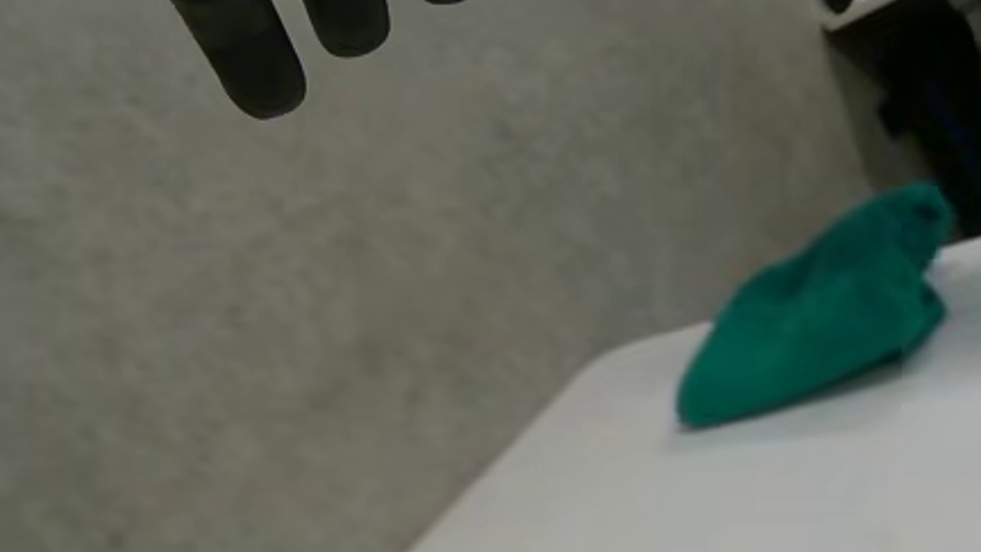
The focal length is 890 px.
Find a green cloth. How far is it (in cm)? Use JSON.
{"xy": [850, 305], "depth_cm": 60.6}
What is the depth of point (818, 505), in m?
0.515
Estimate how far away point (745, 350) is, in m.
0.675
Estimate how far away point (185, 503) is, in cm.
67.1
